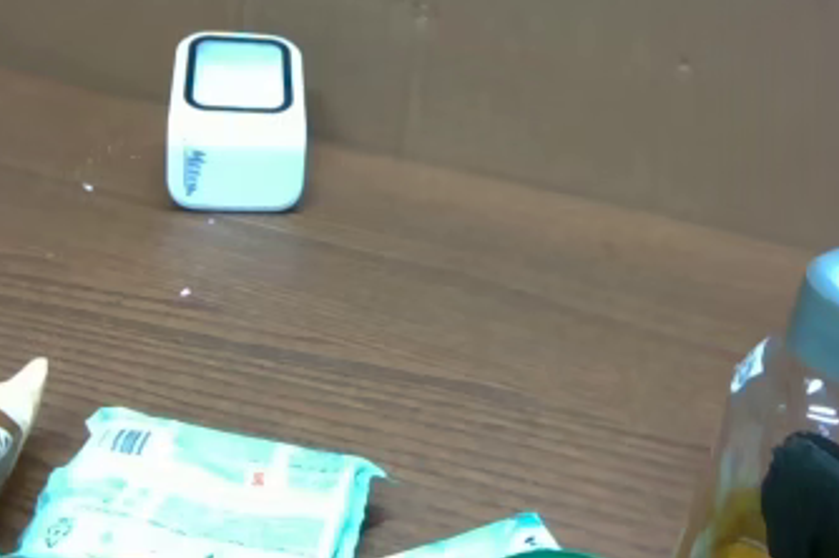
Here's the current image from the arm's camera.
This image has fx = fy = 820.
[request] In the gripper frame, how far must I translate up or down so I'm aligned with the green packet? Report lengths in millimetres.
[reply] 158 down
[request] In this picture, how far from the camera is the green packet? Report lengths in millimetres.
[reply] 285
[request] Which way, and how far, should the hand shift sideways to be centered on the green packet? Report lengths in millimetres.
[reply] 64 to the left
